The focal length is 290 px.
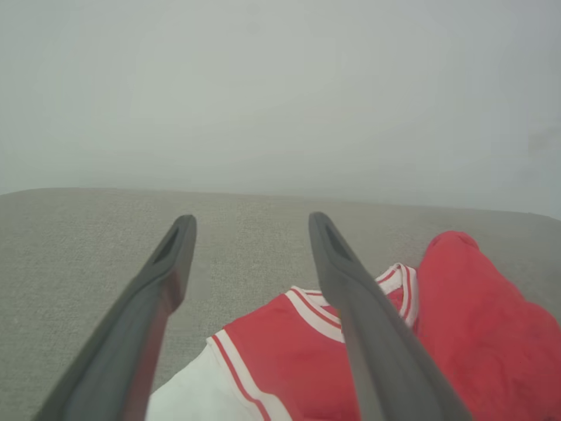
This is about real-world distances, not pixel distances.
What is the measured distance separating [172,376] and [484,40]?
778mm

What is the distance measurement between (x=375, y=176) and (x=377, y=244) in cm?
35.5

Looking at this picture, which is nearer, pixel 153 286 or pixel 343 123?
pixel 153 286

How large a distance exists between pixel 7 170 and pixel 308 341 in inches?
30.98

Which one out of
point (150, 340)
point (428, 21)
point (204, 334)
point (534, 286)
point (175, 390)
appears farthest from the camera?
point (428, 21)

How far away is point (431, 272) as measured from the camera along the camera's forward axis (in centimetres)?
31.6

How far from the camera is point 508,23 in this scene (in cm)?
56.1

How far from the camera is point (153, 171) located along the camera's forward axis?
64.8 cm

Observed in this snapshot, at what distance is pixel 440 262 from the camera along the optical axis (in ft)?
1.039

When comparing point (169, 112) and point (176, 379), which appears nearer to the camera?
point (176, 379)

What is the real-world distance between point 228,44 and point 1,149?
566mm

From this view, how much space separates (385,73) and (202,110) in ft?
1.270

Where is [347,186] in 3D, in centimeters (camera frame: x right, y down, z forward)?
(16.6, -6.0, 72.1)

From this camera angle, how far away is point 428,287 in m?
0.306

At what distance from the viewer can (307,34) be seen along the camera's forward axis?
1.742 ft

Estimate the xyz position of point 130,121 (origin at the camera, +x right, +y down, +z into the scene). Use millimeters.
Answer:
(-320, -191, 581)

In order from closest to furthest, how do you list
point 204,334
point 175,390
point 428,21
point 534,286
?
point 175,390 → point 204,334 → point 534,286 → point 428,21

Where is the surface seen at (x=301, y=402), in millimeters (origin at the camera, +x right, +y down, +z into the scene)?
(16, 145, 217)

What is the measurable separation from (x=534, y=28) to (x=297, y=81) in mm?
506

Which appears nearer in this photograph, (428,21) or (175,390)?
(175,390)

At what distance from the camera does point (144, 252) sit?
32.3cm

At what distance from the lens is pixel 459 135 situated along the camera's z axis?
67.9cm

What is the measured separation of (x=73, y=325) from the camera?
9.36 inches
